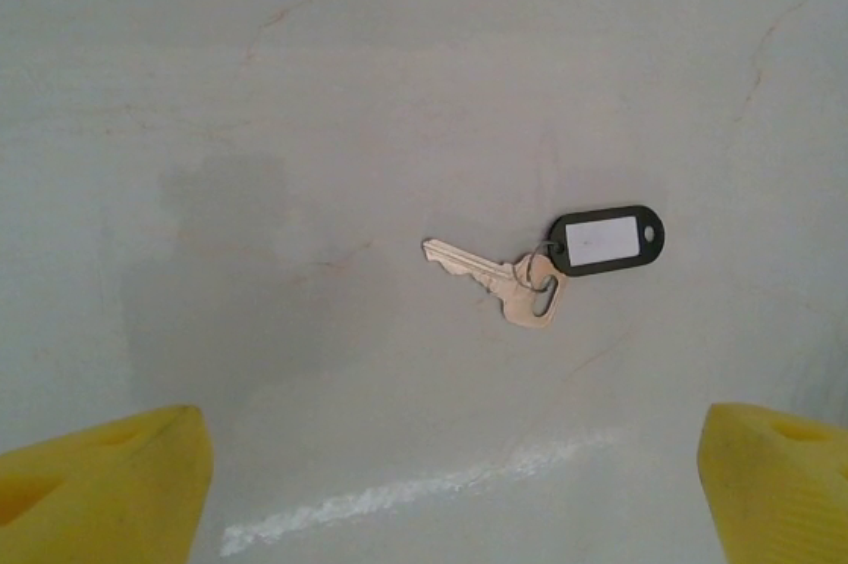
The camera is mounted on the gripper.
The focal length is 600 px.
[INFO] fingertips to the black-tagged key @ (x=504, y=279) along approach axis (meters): 0.10
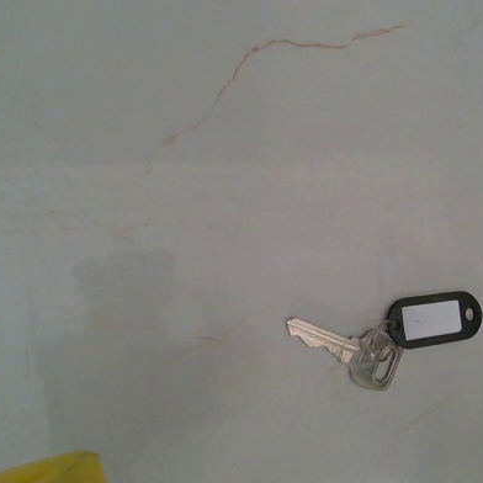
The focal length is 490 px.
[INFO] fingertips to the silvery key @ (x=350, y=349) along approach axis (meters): 0.10
